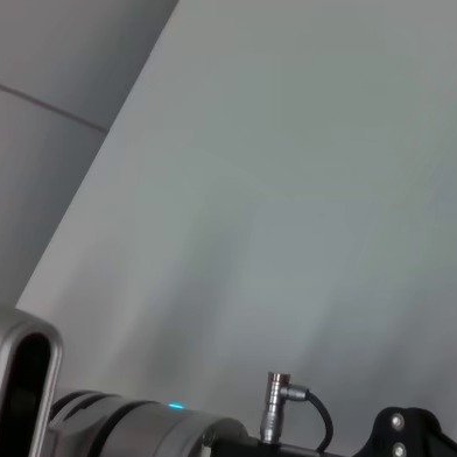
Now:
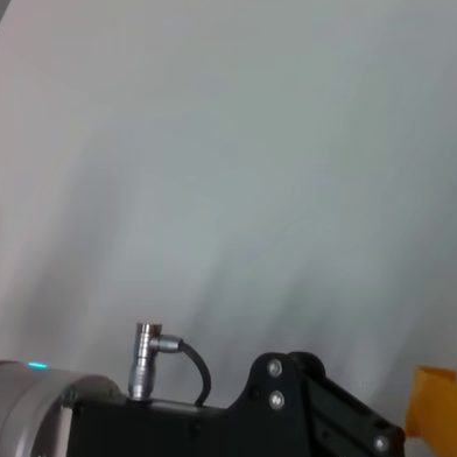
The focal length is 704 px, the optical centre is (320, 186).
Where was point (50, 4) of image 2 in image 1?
[177, 77]
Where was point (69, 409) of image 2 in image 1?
[208, 448]
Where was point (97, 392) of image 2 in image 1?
[230, 433]
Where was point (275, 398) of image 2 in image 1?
[398, 449]
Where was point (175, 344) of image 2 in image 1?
[302, 394]
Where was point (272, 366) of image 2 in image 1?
[395, 420]
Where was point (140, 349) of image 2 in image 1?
[271, 396]
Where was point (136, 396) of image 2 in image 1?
[267, 440]
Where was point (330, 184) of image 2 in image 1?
[440, 249]
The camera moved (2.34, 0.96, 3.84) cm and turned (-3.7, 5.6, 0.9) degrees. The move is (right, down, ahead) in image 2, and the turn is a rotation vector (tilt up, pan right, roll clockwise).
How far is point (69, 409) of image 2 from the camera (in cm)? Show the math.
In image 1: (208, 448)
Lens distortion: small
With the camera's turn undone = (208, 448) rotated by (3.7, -5.6, -0.9) degrees = (143, 404)
Disparity in x = 143 - 69 = 74 px
Pixels from centre = 143 - 320 = -177 px
Depth = (focal length * move right - pixels from centre * move ahead) / disparity = (704 * 2.34 - (-177) * 3.84) / 74 = (1647.36 - (-679.68)) / 74 = 2327.04 / 74 = 31.4 cm
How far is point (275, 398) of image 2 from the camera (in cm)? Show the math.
In image 1: (398, 449)
Lens distortion: small
With the camera's turn undone = (398, 449) rotated by (3.7, -5.6, -0.9) degrees = (332, 396)
Disparity in x = 332 - 275 = 57 px
Pixels from centre = 332 - 320 = 12 px
Depth = (focal length * move right - pixels from centre * move ahead) / disparity = (704 * 2.34 - 12 * 3.84) / 57 = (1647.36 - 46.08) / 57 = 1601.28 / 57 = 28.1 cm
